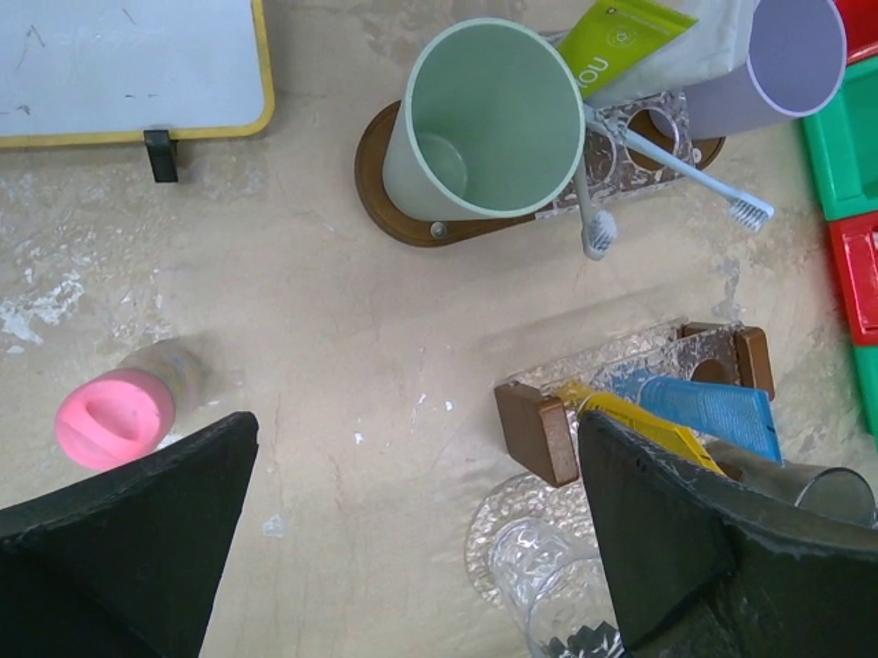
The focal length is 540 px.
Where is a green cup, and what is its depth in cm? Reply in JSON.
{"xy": [489, 130], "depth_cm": 31.8}
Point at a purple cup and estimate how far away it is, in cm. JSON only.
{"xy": [790, 76], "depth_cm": 34.8}
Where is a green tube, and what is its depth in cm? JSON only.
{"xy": [618, 33], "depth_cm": 24.9}
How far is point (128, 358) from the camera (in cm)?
32.6
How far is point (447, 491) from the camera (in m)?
0.411
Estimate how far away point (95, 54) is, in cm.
28.1
